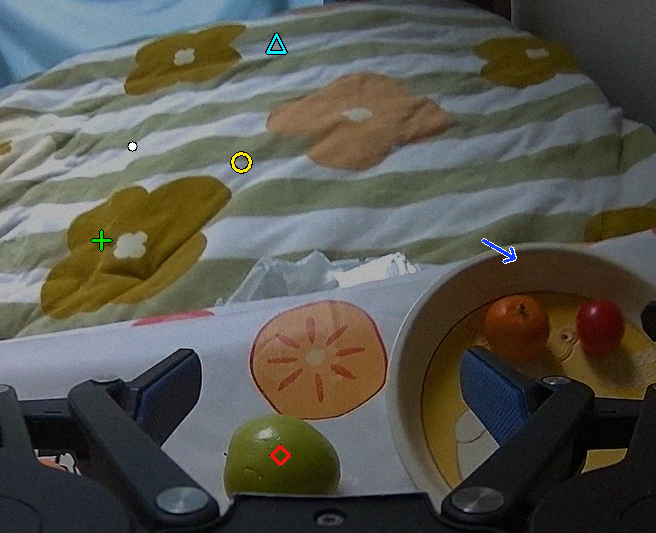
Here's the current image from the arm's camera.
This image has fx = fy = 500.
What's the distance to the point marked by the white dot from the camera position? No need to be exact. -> Approximately 82 cm.
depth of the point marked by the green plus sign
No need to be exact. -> 67 cm.
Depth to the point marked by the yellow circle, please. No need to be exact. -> It's roughly 73 cm from the lens.
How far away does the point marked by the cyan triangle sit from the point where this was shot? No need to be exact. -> 99 cm or so.
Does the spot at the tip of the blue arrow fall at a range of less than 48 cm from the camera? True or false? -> True.
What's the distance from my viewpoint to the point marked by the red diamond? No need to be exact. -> Looks like 21 cm.
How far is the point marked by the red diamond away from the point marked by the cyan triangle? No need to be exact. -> Looks like 96 cm.
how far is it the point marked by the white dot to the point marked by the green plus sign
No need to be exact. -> Looks like 23 cm.
